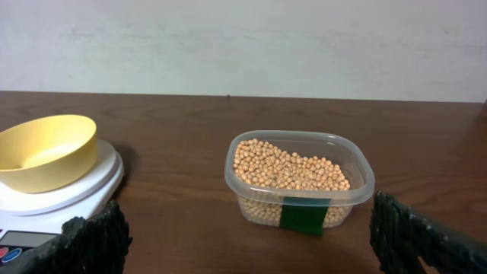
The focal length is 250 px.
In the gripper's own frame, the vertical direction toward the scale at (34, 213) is down.
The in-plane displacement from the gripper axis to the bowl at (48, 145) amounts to 266 mm left and 81 mm down.
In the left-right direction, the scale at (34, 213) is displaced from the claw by 228 mm left.
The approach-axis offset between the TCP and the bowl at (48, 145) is 225 mm.
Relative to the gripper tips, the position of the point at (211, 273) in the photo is lower.
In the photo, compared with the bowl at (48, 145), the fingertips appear lower.
